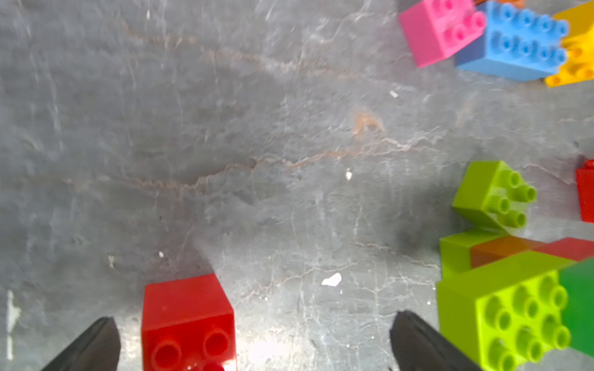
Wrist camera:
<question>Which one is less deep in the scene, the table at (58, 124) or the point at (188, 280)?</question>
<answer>the table at (58, 124)</answer>
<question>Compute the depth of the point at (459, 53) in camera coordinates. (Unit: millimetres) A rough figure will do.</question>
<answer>197 mm</answer>
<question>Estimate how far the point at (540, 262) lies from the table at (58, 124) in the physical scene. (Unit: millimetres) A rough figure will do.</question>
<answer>221 mm</answer>
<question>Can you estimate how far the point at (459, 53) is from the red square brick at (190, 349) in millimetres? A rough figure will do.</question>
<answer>209 mm</answer>
